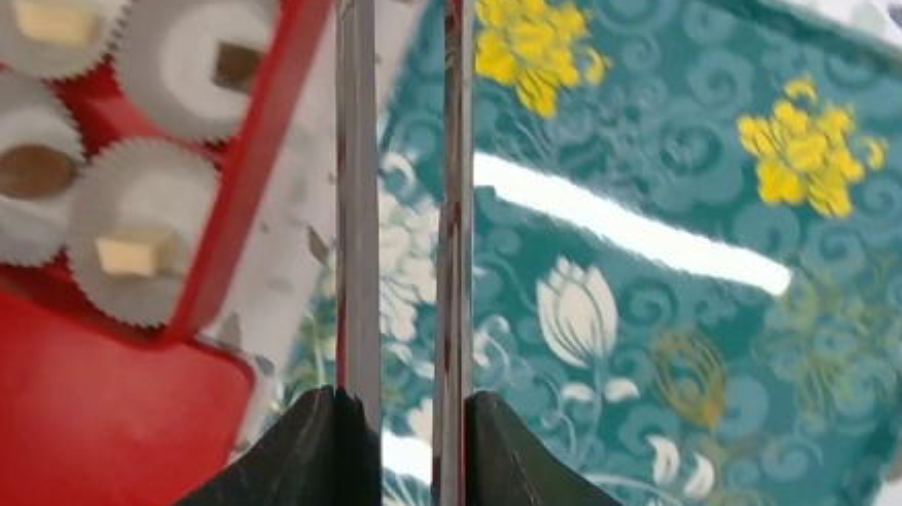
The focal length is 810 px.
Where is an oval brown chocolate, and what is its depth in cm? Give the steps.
Pixel: (31, 171)
Edge pixels: (32, 145), (32, 198)
Apparent span = 198 - 145 = 53 px
Actual span ≈ 2.3 cm
Distance from the camera = focal length × actual span / apparent span = 810 × 2.3 / 53 = 35.2 cm
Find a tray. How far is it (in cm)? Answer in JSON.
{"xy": [746, 208], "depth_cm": 35.6}
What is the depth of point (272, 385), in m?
0.379
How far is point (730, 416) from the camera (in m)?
0.368
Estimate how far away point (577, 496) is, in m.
0.094
